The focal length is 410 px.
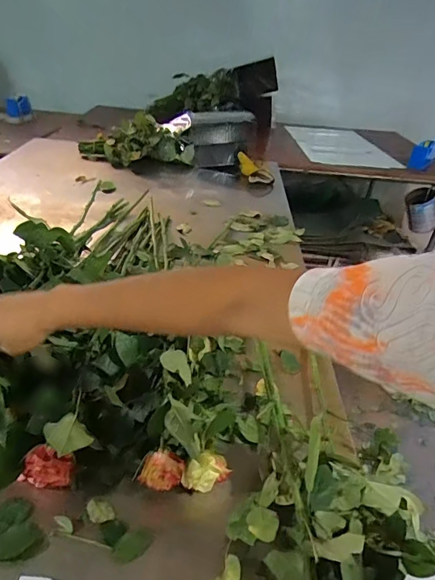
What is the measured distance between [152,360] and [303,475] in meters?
0.254

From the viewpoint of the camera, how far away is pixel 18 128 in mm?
2148

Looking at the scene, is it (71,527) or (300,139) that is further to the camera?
(300,139)

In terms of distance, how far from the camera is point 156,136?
1.473 m

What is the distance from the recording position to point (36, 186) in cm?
129.2

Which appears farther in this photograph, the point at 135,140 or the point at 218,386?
the point at 135,140

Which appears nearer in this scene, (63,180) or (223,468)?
(223,468)

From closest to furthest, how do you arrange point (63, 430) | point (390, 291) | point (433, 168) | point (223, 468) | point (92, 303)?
point (390, 291), point (92, 303), point (63, 430), point (223, 468), point (433, 168)

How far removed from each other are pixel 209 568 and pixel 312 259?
159.5cm

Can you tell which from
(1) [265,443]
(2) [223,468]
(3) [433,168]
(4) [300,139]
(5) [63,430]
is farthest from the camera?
(4) [300,139]

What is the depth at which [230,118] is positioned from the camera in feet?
4.809

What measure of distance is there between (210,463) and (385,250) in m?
1.796

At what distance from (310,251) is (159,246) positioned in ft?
3.697

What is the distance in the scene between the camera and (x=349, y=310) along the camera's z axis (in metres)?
0.266

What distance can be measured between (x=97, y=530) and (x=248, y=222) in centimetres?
85.3

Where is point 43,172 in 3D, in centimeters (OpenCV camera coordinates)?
(-56.7, -38.2, 132.3)

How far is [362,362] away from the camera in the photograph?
0.270 m

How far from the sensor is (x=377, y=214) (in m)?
2.533

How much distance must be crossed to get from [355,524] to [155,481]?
218mm

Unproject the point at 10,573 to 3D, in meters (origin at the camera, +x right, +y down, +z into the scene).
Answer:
(-0.209, 0.286, 0.411)

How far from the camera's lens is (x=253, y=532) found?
420 mm

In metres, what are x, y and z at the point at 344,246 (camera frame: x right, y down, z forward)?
(0.604, -0.209, 1.934)

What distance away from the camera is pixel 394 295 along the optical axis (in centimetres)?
24.2
